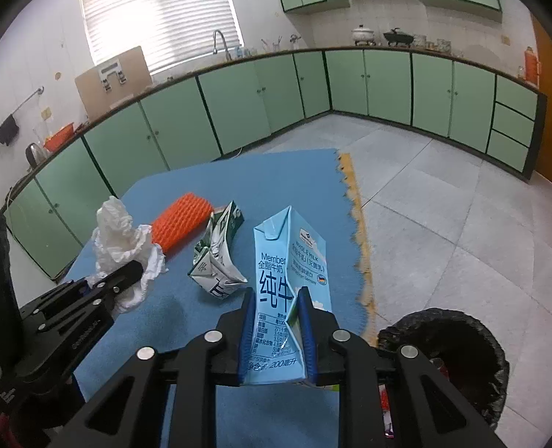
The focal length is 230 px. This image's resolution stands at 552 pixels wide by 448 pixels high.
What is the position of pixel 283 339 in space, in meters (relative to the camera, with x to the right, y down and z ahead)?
(0.003, 0.054, 0.096)

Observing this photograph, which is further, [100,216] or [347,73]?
[347,73]

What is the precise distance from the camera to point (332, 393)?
0.132m

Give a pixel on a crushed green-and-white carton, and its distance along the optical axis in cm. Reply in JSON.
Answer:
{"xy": [217, 257], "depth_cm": 20.7}

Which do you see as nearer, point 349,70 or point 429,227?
point 429,227

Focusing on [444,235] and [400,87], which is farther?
[400,87]

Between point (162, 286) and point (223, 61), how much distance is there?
2135 mm

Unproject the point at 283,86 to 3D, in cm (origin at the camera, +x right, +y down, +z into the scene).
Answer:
(6.1, -117.8, 167.4)

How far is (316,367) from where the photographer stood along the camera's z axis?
63 mm

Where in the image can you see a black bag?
(456, 356)

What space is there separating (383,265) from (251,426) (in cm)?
75.8

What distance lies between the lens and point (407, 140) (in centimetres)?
145.8

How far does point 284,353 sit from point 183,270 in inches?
8.15

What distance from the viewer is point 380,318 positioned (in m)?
0.614

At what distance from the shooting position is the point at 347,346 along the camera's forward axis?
0.067 metres

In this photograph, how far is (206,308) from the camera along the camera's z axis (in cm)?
21.3

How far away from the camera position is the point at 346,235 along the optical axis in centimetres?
24.2

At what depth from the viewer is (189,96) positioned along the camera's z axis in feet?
4.151

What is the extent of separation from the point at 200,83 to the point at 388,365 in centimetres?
166.8

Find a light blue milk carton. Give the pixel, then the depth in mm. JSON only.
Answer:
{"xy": [289, 257], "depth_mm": 134}
